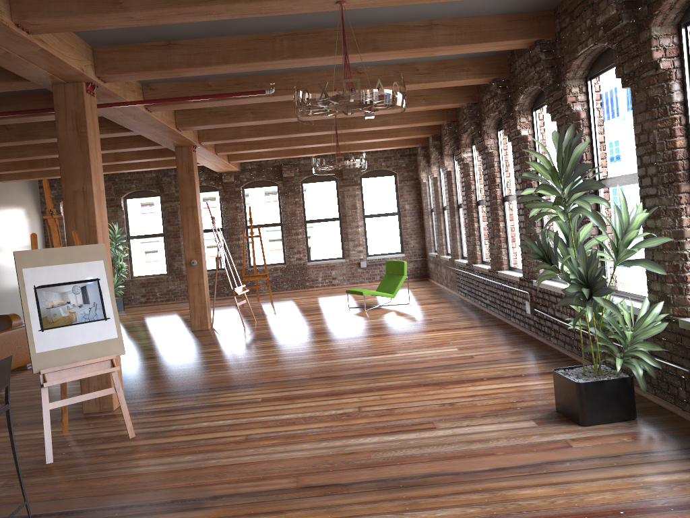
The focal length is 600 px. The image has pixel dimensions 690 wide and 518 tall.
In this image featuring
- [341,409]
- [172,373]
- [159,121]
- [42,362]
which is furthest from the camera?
[159,121]

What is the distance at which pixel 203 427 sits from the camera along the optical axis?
486 cm

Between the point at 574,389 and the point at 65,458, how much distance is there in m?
3.73

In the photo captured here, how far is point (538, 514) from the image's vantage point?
3.00 metres

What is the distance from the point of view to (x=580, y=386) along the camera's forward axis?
13.5 feet

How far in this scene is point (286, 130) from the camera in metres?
9.98

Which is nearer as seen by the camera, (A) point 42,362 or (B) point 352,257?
(A) point 42,362

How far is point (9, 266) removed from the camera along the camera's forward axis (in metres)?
12.9

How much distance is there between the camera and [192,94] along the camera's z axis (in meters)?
7.02

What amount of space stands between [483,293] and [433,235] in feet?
16.5

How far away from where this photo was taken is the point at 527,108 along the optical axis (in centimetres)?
701

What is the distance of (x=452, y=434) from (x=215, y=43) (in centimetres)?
398

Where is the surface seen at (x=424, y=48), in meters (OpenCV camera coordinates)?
(0.75, -1.73, 5.63)

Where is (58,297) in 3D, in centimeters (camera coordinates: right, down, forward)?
(-226, 52, 471)

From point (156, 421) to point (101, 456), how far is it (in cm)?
75

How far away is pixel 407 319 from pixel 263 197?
6.86 metres

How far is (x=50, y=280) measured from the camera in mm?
4705

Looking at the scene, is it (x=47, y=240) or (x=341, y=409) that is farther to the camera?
(x=47, y=240)

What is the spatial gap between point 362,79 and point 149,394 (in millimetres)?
4022

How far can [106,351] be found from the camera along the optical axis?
480 centimetres

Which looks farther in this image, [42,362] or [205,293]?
[205,293]

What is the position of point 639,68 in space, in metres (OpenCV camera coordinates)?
(2.13, -1.18, 4.31)

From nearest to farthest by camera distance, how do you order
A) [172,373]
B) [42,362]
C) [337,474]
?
[337,474], [42,362], [172,373]
